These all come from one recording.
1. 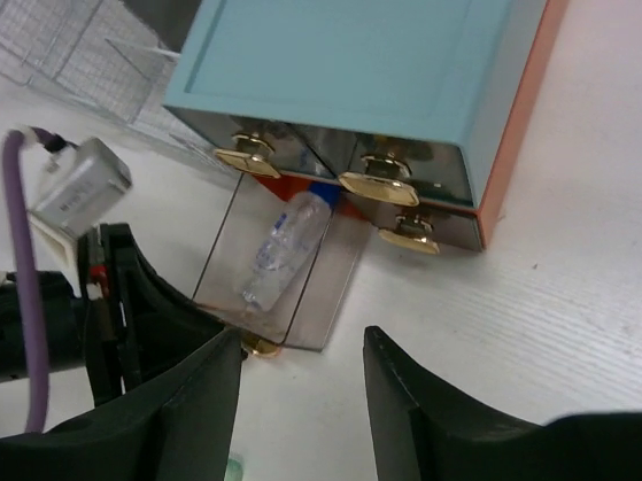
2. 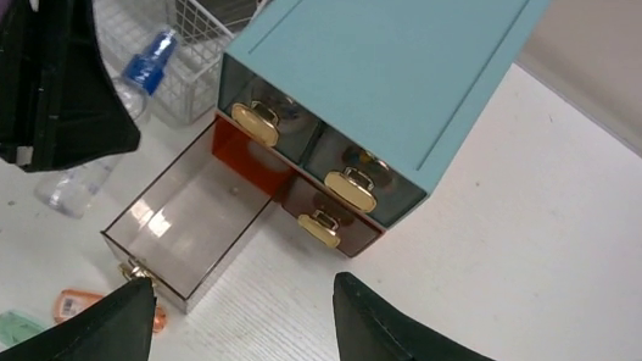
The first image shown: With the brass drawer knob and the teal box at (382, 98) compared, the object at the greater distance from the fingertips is the brass drawer knob.
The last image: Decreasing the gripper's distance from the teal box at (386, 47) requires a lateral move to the right.
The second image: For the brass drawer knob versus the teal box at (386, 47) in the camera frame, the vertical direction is down.
